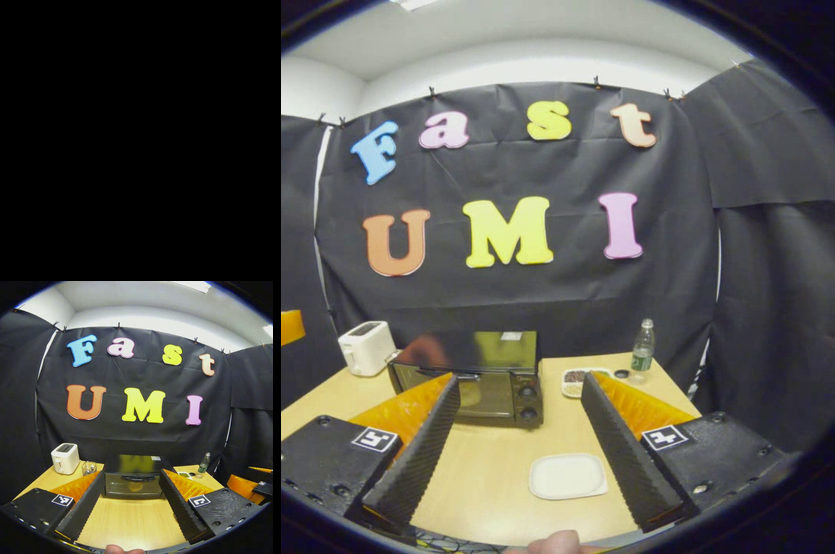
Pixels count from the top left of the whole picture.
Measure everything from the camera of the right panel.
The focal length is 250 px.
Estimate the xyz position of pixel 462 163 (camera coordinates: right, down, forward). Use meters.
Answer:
(-0.402, -0.587, 0.938)

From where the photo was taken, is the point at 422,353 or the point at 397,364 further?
the point at 422,353

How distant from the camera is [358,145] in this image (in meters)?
0.706

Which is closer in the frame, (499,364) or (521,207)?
(499,364)

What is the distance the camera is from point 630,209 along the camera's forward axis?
102.4cm

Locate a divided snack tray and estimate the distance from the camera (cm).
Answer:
(573,377), 68.7 cm

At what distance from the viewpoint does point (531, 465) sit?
0.361 metres

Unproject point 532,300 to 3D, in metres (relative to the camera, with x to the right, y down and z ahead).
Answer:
(-0.106, 0.115, 1.027)

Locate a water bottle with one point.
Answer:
(641,346)

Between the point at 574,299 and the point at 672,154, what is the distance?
37.38 inches

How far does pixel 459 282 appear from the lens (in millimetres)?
990

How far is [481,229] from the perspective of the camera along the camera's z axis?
39.08 inches

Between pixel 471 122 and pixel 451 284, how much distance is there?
0.899 m

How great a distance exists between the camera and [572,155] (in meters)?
1.010

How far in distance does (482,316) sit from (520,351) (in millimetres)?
531

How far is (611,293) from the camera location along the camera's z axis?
1031 mm

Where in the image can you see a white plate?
(568, 476)

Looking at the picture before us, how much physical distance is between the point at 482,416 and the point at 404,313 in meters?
0.680

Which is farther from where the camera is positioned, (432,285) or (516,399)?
(432,285)

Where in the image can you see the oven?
(477, 377)

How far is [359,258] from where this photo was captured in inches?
31.75
